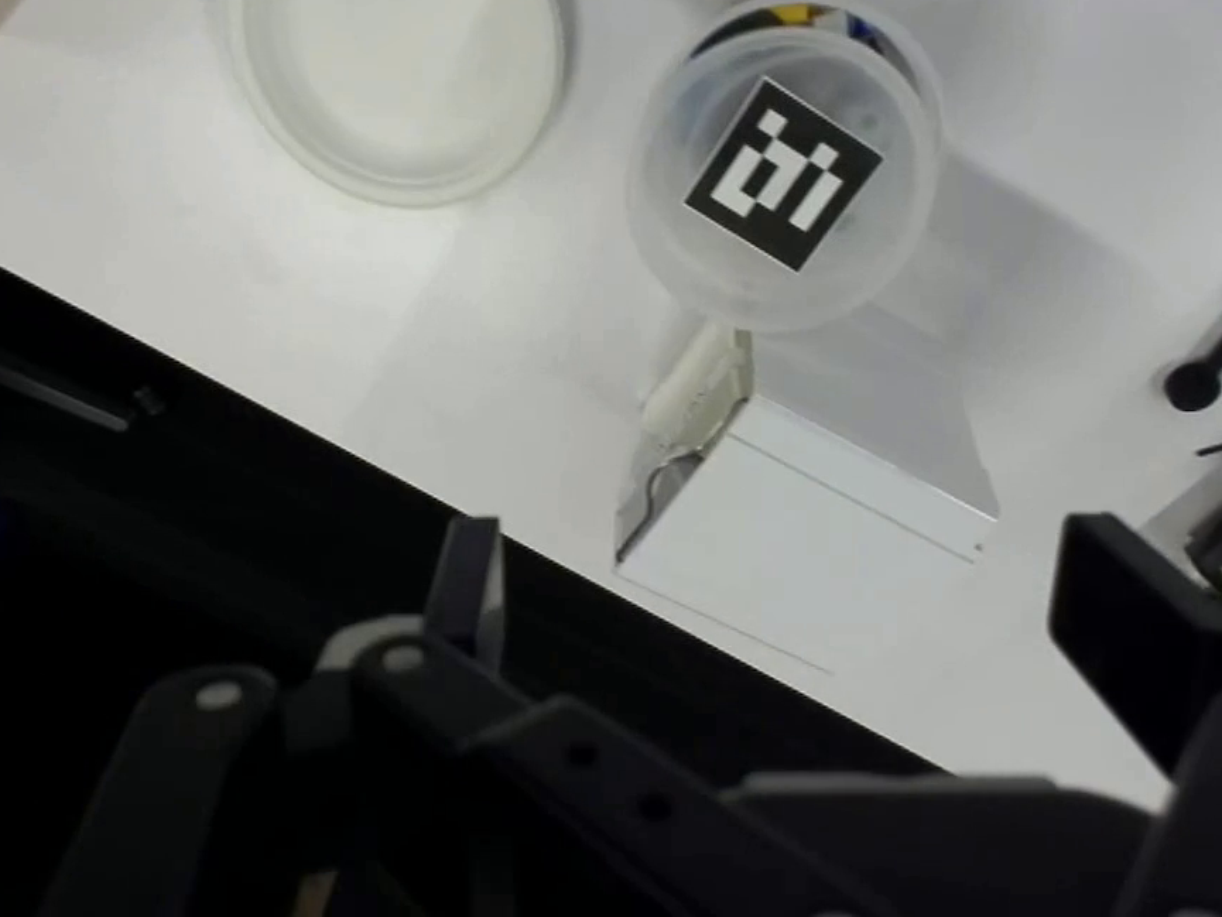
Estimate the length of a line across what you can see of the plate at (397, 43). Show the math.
Physical size ≈ 15.2 cm
Edges: (230, 53), (568, 53)
Size in the image = 568 - 230 = 338 px
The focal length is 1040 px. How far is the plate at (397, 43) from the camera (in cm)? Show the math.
Distance from the camera = focal length × physical size / size in the image = 1040 × 15.2 / 338 = 46.8 cm
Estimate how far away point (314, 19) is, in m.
0.460
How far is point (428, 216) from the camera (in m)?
0.515
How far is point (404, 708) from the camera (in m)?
0.105
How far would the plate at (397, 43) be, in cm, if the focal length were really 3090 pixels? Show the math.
Distance from the camera = focal length × physical size / size in the image = 3090 × 15.2 / 338 = 139.0 cm
